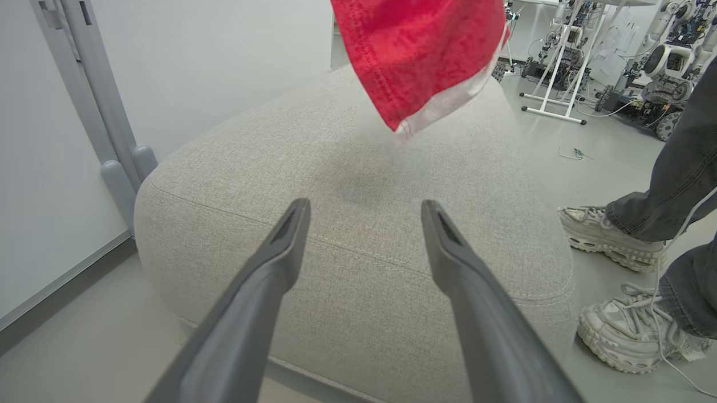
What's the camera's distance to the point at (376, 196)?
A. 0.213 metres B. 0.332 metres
B

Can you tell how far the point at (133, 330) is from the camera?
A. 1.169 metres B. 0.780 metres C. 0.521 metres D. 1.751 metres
C

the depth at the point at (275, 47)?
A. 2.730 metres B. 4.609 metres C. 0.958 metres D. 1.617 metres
C

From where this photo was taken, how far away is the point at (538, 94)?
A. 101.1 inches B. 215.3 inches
A

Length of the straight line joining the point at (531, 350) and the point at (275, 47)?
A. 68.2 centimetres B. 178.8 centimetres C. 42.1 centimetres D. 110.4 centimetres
D

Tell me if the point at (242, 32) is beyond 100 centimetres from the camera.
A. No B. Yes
A

